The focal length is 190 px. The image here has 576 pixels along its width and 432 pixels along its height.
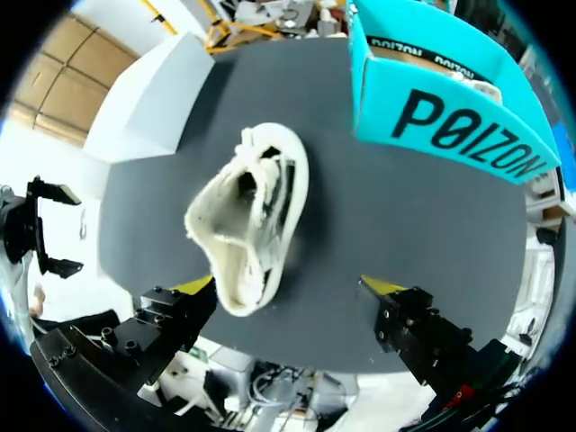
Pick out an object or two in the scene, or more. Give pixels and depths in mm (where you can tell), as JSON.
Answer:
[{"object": "shoebox", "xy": [441, 107]}, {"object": "shoe", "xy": [252, 216], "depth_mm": 173}]

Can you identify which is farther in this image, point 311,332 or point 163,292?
point 311,332

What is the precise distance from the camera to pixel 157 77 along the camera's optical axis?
23.2 centimetres

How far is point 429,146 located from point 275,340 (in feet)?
1.220

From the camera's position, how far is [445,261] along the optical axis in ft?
0.673

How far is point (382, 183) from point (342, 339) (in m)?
0.234

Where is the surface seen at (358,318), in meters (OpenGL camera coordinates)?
(0.099, -0.148, -0.227)

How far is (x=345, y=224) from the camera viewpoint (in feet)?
0.817

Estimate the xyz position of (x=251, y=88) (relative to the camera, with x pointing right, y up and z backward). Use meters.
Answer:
(-0.074, 0.251, -0.321)

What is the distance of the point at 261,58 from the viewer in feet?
1.091

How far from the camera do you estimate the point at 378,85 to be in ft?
0.465

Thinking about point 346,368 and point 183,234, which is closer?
point 346,368

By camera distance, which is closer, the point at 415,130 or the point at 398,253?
the point at 415,130

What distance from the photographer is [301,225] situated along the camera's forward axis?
26.3 cm

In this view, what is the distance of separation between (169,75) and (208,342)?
146.4cm

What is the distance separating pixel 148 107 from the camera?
243mm

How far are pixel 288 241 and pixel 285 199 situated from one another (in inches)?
2.38

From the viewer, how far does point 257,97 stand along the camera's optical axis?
0.313 metres
